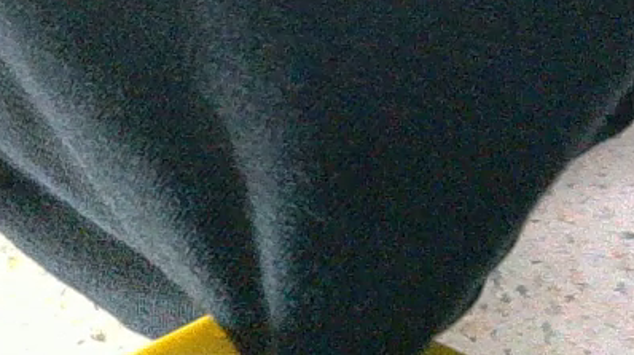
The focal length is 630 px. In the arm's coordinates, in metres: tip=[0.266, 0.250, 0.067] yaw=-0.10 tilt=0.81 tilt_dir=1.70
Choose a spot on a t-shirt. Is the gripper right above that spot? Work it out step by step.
T-shirt: pixel (430, 23)
Spot straight below the gripper: (352, 322)
Gap right in the image ≈ 0.024 m
Gap up in the image ≈ 0.059 m
Image right, in the arm's axes = (cos(yaw), sin(yaw)) = (cos(-0.10), sin(-0.10)) = (0.995, -0.100)
Image up, in the arm's axes = (-sin(yaw), cos(yaw)) = (0.100, 0.995)
Move = gap right × image right + gap up × image up = 0.024 × (0.995, -0.100) + 0.059 × (0.100, 0.995) = (0.030, 0.056) m
New position = tip + move = (0.266, 0.250) + (0.030, 0.056) = (0.296, 0.306) m
Length of the move = √(0.030² + 0.056²) = 0.064 m
Lined up (within 0.02 m)? 0.064 ≥ 0.02, so no
